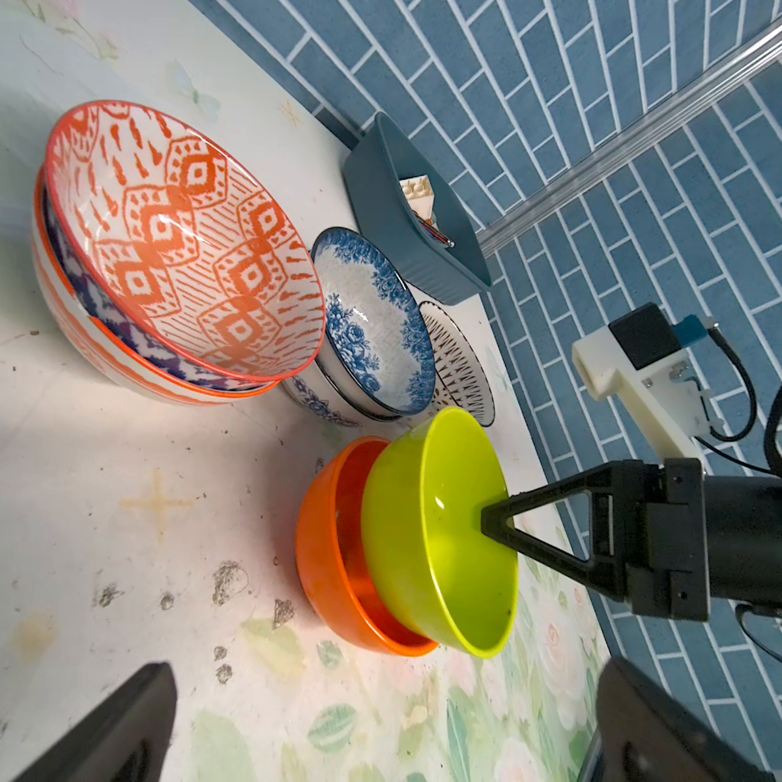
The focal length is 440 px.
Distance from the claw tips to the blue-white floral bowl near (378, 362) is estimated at 228 millimetres.
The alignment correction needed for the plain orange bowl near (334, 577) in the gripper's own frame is 23 millimetres to the left and 62 millimetres down.
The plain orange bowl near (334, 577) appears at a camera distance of 199 millimetres.
